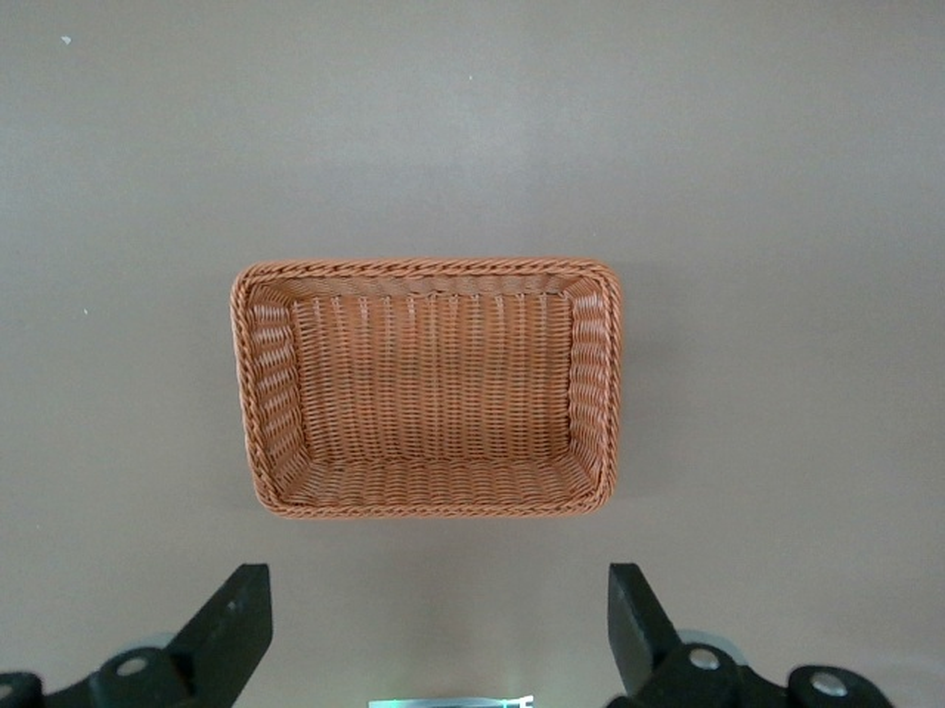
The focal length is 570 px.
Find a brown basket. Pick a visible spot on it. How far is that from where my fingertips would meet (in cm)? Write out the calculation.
Where the fingertips would meet: pixel (441, 576), depth ≈ 16.4 cm
Brown basket: pixel (428, 387), depth ≈ 57.9 cm
Ahead = object depth - fingertip depth = 57.9 - 16.4 = 41.5 cm
Right of the fingertips ≈ -3.8 cm
Down from the fingertips ≈ -3.5 cm
Total distance = √(ahead² + right² + down²) = √(41.5² + (-3.8)² + (-3.5)²) = 41.8 cm
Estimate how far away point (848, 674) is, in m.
0.097
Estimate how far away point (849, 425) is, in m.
0.593
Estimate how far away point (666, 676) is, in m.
0.101
